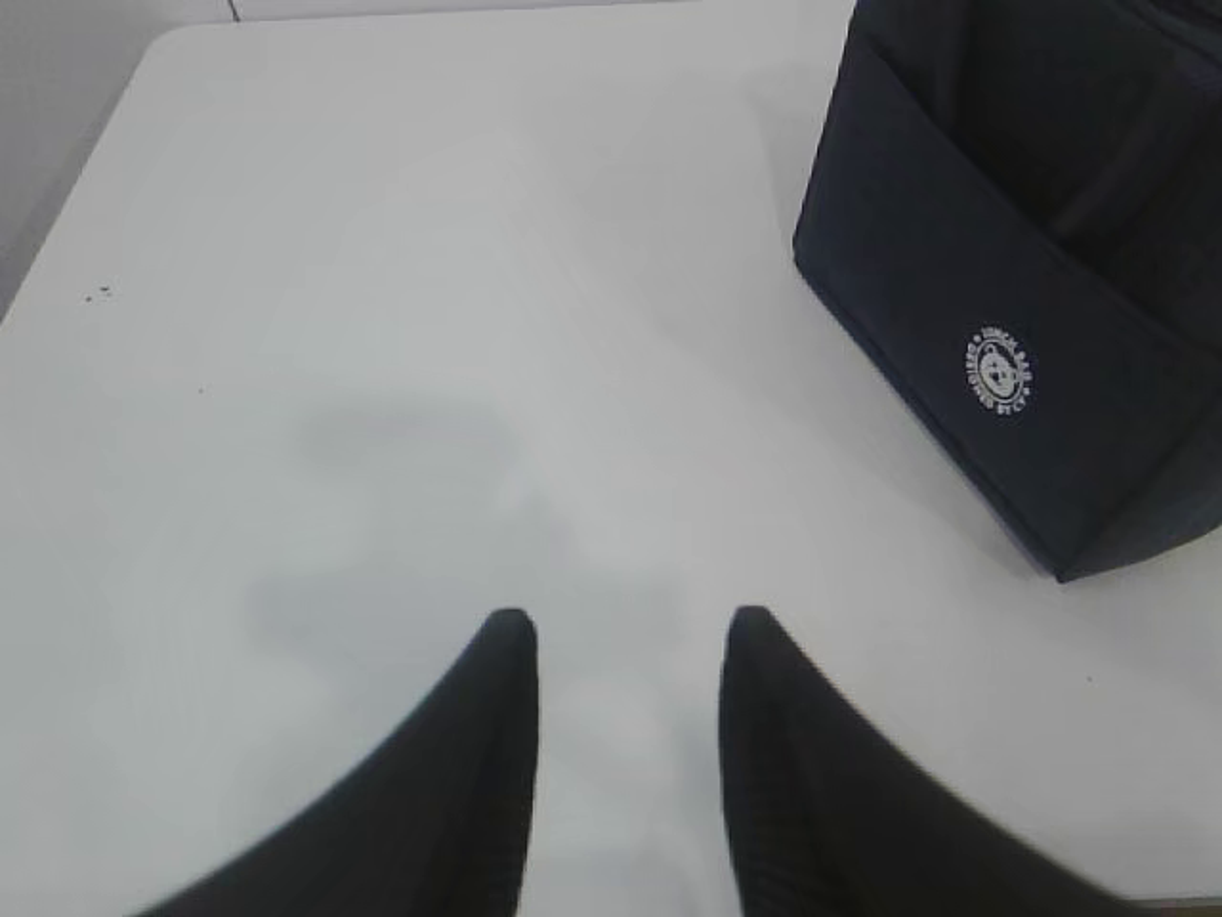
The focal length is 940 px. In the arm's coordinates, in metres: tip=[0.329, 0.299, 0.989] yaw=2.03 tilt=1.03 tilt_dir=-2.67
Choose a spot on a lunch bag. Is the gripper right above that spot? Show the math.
Lunch bag: at (1032, 287)
Where the gripper would land: below the picture
Error right in the picture ≈ 0.131 m
Error up in the picture ≈ 0.175 m
Picture right, in the arm's axes = (cos(yaw), sin(yaw)) = (cos(2.03), sin(2.03)) = (-0.443, 0.896)
Picture up, in the arm's axes = (-sin(yaw), cos(yaw)) = (-0.896, -0.443)
Move = error right × picture right + error up × picture up = 0.131 × (-0.443, 0.896) + 0.175 × (-0.896, -0.443) = (-0.215, 0.040) m
Goal = tip + move = (0.329, 0.299) + (-0.215, 0.040) = (0.114, 0.339) m
Distance to move = √((-0.215)² + 0.040²) = 0.219 m
Lined up (within 0.02 m)? 0.219 ≥ 0.02, so no
